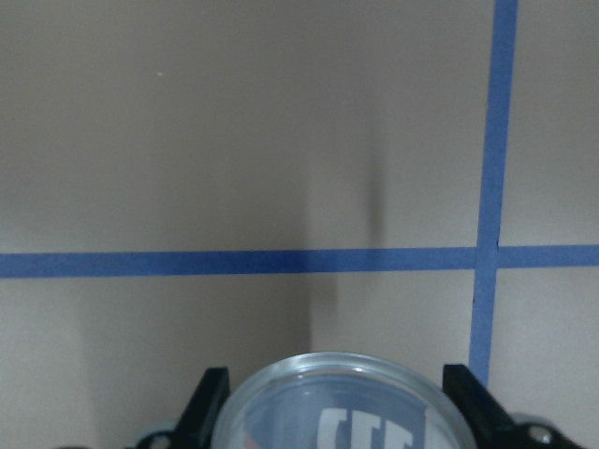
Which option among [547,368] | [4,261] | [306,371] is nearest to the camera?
[306,371]

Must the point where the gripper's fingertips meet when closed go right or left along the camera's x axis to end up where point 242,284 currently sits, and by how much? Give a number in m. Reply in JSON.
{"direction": "left", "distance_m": 0.036}

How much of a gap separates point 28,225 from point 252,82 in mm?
104

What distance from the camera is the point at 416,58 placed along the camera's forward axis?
174 millimetres

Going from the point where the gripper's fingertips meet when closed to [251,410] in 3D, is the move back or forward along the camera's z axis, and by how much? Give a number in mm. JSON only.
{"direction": "back", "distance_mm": 19}

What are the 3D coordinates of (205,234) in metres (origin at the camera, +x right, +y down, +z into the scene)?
(-0.039, 0.003, 0.177)

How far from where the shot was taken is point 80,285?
0.574ft

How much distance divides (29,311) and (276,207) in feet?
0.354

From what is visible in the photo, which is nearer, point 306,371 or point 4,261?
point 306,371

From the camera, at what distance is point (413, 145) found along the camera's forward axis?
0.589 ft

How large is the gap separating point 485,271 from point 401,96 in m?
0.085

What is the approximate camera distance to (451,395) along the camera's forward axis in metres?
0.144

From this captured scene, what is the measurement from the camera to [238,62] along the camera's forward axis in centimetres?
16.7

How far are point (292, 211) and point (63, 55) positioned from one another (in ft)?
0.340

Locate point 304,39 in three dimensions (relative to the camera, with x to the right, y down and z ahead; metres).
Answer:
(0.002, -0.072, 0.168)

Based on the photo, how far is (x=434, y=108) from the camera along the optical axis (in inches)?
7.00

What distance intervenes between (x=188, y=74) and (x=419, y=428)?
15.1 cm

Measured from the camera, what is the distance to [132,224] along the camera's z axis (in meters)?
0.173

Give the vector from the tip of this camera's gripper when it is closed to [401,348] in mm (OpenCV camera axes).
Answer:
(33, -3, 34)

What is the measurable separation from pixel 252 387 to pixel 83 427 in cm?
9.3

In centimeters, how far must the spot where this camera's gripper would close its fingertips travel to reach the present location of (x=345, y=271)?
4.6

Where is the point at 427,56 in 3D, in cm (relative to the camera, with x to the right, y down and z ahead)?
(5.1, -6.8, 17.4)

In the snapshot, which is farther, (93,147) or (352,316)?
(352,316)

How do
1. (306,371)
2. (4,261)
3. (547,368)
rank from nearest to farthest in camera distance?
(306,371), (4,261), (547,368)

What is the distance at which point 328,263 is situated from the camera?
0.184 m

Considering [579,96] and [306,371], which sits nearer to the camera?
[306,371]

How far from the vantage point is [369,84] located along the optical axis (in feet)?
0.569
